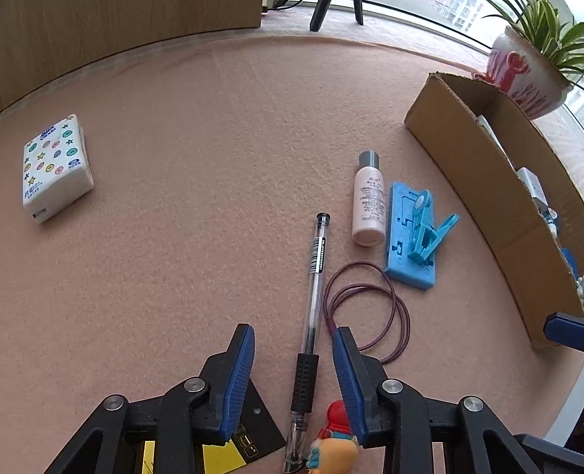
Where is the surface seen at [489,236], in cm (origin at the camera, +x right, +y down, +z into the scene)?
(17.4, -0.3, 20.0)

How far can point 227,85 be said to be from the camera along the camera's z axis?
0.767 feet

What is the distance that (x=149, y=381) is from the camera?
0.392ft

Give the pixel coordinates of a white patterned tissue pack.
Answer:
[55, 168]

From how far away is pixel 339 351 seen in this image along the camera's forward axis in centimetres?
10.0

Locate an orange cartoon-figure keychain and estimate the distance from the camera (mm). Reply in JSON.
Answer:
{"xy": [330, 449], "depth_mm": 104}

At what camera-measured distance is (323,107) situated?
0.782 feet

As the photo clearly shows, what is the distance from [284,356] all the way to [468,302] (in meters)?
0.143

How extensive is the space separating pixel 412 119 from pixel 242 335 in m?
0.250

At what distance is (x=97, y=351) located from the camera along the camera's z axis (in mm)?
119

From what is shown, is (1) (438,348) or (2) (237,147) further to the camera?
(2) (237,147)

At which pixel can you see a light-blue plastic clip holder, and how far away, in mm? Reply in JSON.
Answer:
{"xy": [413, 234], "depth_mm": 178}

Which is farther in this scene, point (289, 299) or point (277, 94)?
point (277, 94)

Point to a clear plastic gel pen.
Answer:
(307,334)

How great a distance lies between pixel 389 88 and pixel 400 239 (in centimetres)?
21.6

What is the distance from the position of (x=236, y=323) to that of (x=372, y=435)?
10.0 cm

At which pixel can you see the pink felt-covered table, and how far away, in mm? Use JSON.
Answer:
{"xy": [184, 142], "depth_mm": 193}

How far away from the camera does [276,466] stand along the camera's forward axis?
0.360 feet

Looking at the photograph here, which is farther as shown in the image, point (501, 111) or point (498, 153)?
point (501, 111)

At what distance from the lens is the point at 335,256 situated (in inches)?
6.79

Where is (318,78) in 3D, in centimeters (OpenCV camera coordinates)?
(2.8, -17.2, 26.3)

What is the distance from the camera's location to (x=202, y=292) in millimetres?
147

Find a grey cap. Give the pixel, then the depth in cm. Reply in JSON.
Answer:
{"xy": [368, 159], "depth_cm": 19.6}
